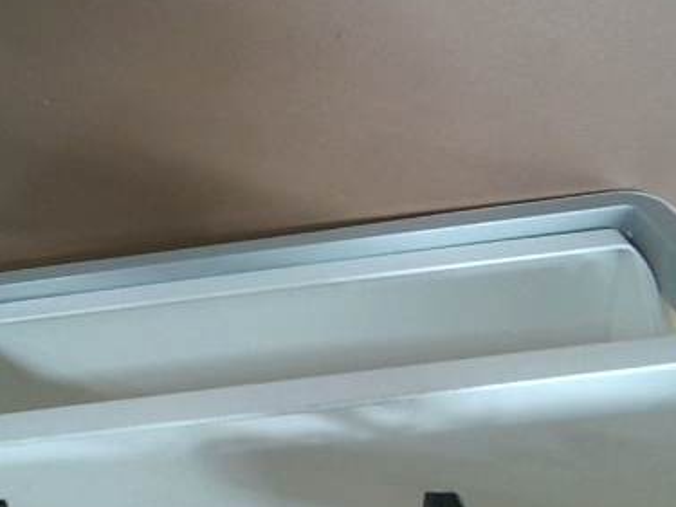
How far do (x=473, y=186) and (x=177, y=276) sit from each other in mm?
111

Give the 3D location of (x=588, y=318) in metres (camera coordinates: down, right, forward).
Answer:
(0.022, 0.086, 0.252)

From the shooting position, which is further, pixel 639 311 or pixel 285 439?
pixel 639 311

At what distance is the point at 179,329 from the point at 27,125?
0.09 m

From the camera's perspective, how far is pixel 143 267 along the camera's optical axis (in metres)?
0.25

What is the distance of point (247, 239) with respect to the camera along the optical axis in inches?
10.29

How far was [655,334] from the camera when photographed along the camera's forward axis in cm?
23.1

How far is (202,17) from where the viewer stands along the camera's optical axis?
21.7 centimetres

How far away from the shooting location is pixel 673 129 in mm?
248

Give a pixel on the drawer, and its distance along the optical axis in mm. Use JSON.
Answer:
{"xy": [294, 450], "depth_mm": 189}

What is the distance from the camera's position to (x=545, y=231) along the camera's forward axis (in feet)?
0.82

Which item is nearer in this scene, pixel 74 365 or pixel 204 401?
pixel 204 401

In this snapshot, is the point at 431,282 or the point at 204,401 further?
the point at 431,282

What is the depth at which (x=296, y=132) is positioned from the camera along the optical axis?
0.24 metres

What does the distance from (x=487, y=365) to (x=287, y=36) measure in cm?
11.8

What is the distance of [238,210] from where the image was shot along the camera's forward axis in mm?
255

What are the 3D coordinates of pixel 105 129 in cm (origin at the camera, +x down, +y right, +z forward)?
(-4.3, -8.1, 23.5)

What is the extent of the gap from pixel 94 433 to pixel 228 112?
4.45 inches
